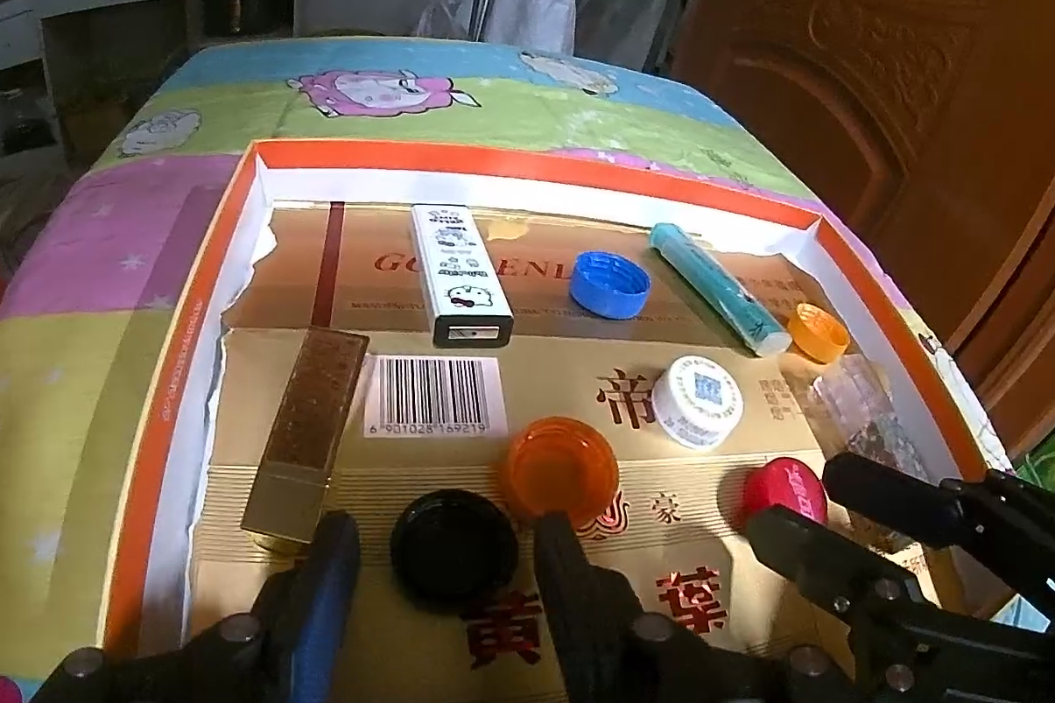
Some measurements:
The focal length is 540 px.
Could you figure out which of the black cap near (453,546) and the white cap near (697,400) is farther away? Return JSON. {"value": "white cap"}
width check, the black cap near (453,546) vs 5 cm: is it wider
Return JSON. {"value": false}
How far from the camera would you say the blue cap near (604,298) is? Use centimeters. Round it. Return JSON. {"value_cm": 19}
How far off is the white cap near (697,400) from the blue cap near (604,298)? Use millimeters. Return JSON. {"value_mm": 52}
